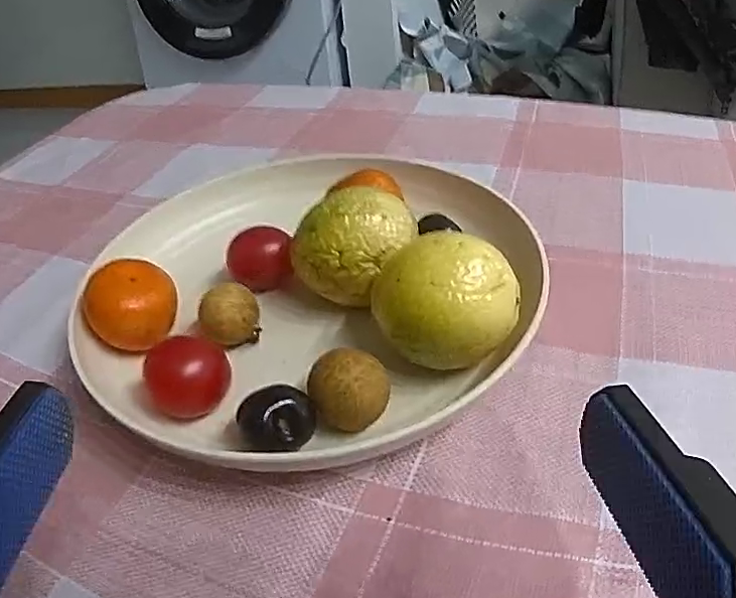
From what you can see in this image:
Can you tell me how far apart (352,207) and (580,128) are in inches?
9.07

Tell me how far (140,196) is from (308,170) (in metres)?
0.124

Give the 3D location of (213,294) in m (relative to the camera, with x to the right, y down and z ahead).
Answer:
(-0.062, -0.001, 0.245)

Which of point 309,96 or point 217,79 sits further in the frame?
point 217,79

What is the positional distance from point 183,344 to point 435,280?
9.1cm

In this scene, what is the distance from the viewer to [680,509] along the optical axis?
2.91 inches

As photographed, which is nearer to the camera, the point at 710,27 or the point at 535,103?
the point at 535,103

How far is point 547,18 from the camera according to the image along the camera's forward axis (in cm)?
164.5

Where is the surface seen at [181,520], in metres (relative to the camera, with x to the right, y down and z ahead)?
(-0.060, 0.075, 0.190)

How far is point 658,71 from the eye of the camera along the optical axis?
39.42 inches

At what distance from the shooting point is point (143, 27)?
1.564 metres

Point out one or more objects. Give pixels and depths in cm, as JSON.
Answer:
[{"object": "cream plate", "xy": [178, 221], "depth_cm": 30.9}, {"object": "dark plum", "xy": [274, 418], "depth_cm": 19.6}]

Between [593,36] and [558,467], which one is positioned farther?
[593,36]

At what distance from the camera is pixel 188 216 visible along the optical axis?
31.2 centimetres

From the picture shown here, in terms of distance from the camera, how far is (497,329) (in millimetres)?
209

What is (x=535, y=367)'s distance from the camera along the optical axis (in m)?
0.232

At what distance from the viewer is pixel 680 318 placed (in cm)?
24.2

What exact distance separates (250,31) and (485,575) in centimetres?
151.3
